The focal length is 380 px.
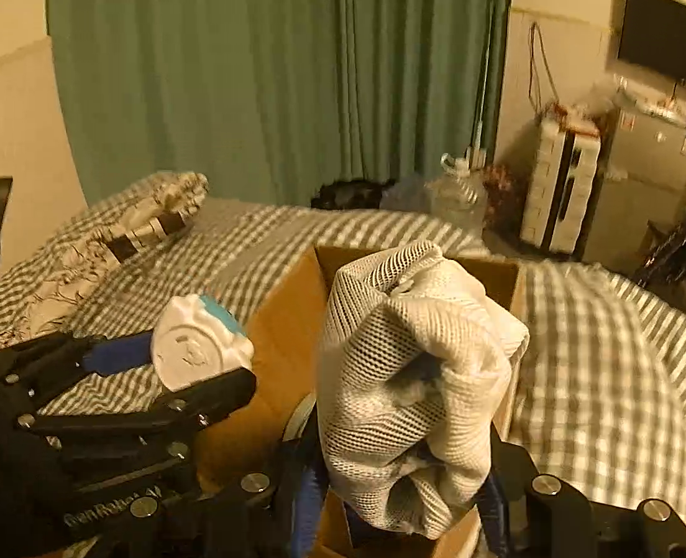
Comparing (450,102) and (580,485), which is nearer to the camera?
(580,485)

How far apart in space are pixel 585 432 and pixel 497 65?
1956 mm

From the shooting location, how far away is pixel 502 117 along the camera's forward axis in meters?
1.765

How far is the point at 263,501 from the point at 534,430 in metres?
0.233

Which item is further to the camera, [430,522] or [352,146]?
[352,146]

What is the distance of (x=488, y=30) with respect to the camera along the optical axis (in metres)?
1.582

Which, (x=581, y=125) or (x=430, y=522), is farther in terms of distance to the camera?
(x=581, y=125)

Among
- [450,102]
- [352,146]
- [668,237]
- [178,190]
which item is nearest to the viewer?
[178,190]

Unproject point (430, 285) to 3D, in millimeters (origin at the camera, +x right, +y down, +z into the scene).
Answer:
(19, 1, 82)

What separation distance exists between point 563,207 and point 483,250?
1.222 metres

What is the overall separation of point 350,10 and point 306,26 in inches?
13.04

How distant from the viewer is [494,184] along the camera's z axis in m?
1.663

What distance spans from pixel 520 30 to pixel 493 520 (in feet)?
6.815

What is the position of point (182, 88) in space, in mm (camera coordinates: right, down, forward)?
(-570, -657, 1125)

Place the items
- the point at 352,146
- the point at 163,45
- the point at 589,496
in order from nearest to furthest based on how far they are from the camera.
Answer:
the point at 589,496
the point at 163,45
the point at 352,146

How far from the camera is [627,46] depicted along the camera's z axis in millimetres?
1181

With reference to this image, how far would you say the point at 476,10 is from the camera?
1.530 meters

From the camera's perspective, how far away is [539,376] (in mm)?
264

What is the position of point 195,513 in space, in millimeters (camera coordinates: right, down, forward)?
(-35, 50, 69)

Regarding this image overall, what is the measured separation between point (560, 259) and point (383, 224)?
145.5cm

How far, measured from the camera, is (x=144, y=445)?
116mm

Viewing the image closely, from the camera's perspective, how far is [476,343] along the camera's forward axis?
0.071m

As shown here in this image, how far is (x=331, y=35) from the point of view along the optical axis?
1.844m
